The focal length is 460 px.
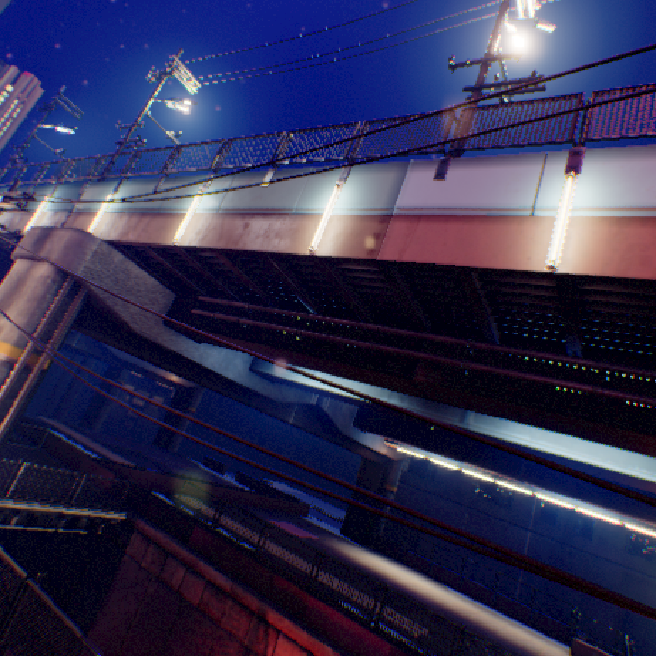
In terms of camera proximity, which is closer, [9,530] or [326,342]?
[326,342]

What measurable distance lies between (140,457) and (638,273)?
38.3m

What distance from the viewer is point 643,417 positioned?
9.01 meters

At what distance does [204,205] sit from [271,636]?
14201 millimetres

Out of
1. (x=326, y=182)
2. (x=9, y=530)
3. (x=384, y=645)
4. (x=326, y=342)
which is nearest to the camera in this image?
(x=326, y=182)

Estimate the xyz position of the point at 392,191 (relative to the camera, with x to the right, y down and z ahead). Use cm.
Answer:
(142, -306, 987)

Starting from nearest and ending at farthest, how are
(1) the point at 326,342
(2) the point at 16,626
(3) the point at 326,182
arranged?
(2) the point at 16,626, (3) the point at 326,182, (1) the point at 326,342

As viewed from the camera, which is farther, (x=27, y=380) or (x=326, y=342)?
(x=27, y=380)

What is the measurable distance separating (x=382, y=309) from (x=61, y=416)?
7905 centimetres

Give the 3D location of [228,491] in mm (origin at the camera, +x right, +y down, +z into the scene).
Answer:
(-6988, 11315, 32996)

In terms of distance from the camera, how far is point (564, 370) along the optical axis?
10030mm

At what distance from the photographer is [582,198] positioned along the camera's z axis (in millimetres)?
7653

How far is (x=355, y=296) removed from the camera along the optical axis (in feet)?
39.5

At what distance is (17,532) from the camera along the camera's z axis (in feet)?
80.3

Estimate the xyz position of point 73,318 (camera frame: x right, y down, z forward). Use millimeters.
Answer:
(-8570, -409, 15410)

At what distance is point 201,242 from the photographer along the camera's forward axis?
1263cm

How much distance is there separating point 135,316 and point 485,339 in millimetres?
12267

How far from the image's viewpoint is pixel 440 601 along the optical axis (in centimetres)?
2756

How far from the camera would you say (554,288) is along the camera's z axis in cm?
856

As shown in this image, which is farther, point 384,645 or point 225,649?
point 225,649

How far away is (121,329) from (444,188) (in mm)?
13596

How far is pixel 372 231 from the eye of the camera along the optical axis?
973cm

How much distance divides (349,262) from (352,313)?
3588 millimetres
